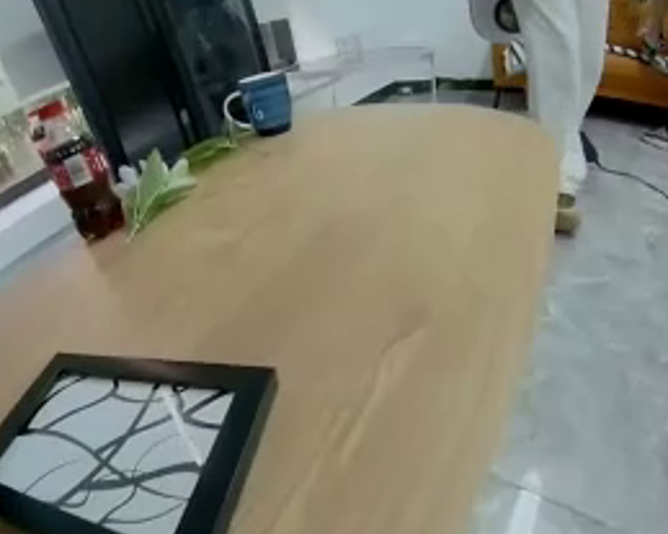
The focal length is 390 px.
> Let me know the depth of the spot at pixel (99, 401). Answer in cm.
16.5 centimetres
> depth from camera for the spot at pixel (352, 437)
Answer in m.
0.160 metres
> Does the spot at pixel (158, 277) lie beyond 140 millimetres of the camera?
yes
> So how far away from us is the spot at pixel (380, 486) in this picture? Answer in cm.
14.0 centimetres
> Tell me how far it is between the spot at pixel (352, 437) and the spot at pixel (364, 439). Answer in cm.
0.6 centimetres
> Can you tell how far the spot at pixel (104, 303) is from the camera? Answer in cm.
26.5 centimetres
